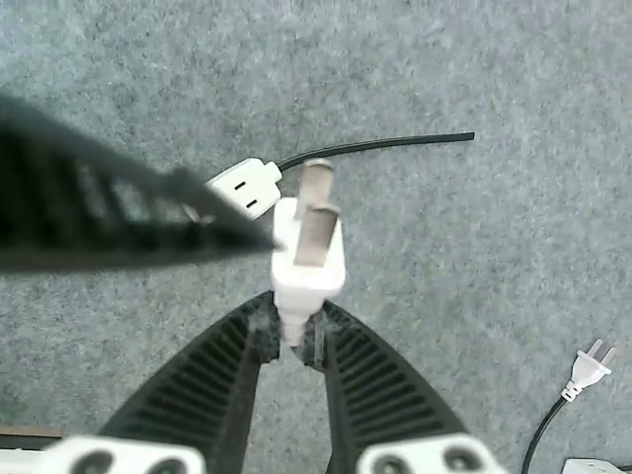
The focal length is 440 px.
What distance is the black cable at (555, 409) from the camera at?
approx. 347 millimetres

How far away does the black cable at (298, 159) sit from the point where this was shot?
approx. 267 millimetres

